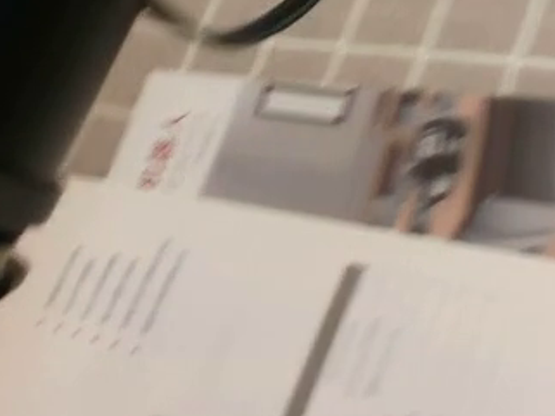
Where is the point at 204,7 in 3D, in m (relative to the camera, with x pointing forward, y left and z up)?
(0.495, 0.035, 0.096)

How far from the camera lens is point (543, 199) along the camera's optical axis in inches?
13.89

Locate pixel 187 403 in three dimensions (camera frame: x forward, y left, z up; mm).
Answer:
(370, 32, -69)

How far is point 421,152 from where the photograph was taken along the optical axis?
0.385 metres

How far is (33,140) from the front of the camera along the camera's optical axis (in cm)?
14.3

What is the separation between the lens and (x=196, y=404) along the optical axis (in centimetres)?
36.8

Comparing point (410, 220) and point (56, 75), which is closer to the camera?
point (56, 75)

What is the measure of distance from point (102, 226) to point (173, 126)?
5.4cm

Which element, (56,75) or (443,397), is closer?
(56,75)

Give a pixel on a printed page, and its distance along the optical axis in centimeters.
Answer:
(229, 408), 36.1 centimeters

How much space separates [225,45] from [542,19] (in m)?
0.140

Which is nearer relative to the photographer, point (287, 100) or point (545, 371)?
point (545, 371)

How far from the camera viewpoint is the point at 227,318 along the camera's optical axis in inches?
15.07

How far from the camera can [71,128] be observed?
0.150 metres

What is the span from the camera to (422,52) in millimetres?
421

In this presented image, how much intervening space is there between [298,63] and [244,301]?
12.0cm

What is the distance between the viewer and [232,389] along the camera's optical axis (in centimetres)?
36.5
